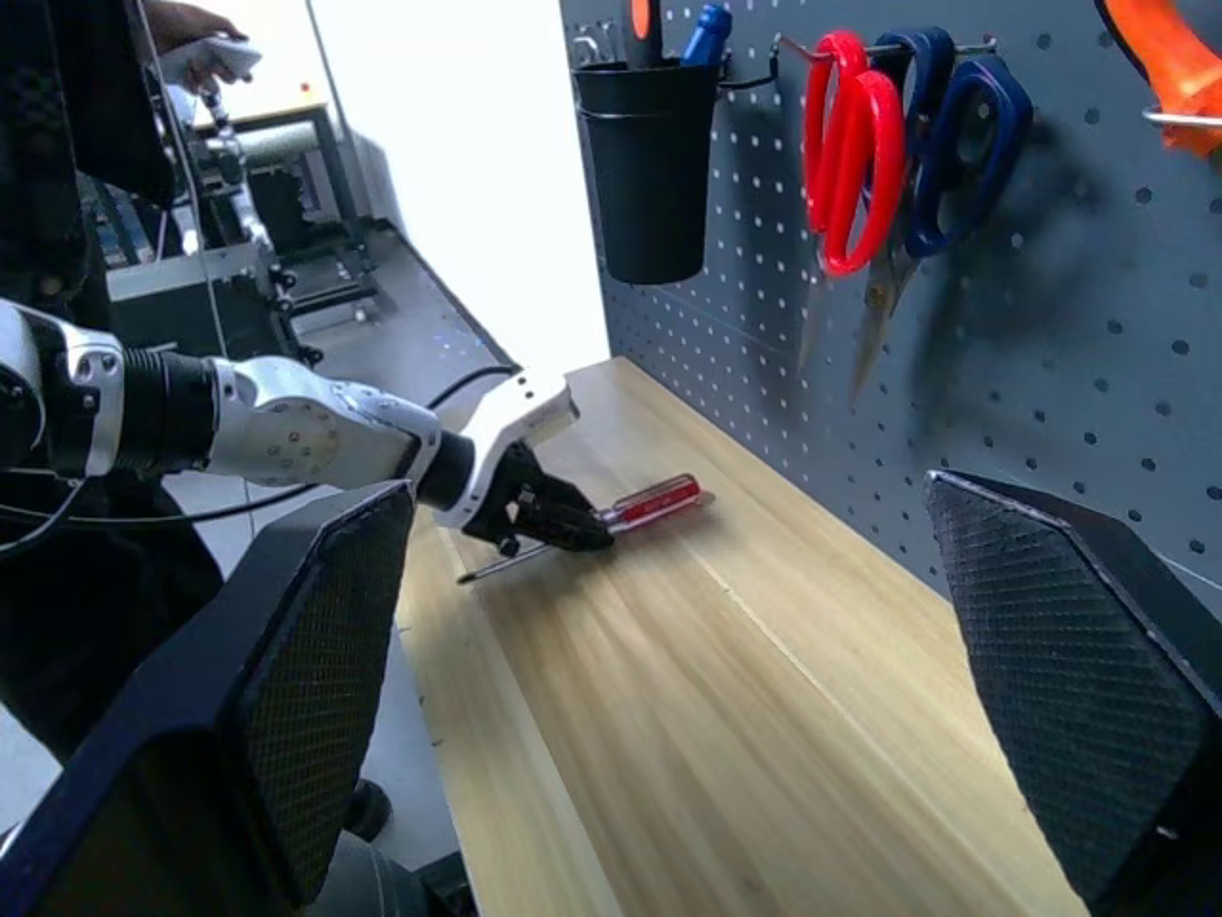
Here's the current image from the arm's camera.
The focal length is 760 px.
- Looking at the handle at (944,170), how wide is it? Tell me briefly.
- Approximately 3.6 centimeters.
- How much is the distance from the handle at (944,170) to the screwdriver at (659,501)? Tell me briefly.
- Close to 29.8 centimeters.
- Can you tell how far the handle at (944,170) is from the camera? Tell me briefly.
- Estimated at 30.1 centimeters.
